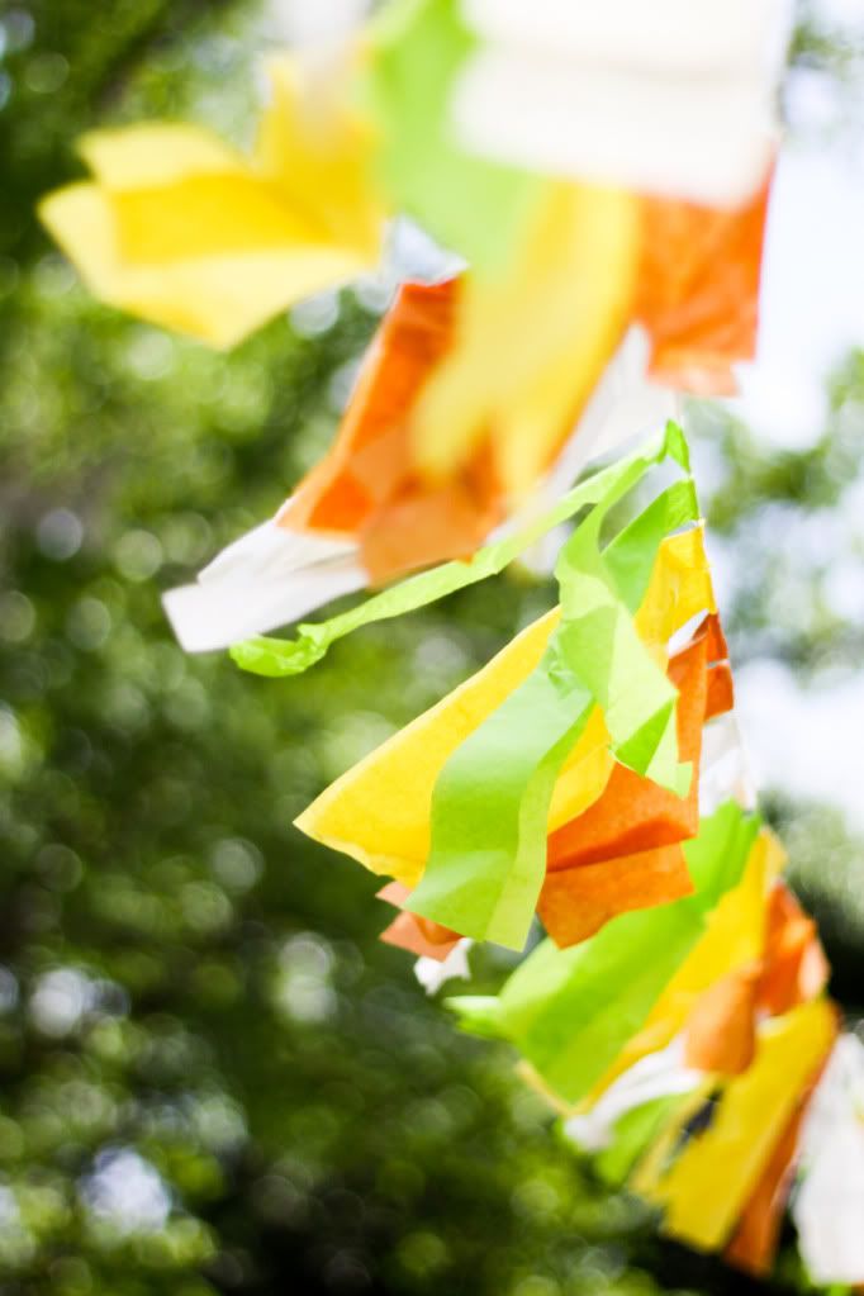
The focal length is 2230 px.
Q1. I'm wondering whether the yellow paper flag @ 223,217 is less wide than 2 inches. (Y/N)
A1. N

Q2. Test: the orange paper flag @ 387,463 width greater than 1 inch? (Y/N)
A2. Y

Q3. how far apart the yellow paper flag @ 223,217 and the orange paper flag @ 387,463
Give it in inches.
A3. 3.9 inches

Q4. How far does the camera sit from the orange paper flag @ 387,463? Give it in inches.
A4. 29.6 inches

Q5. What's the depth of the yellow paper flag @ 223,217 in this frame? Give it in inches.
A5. 28.2 inches

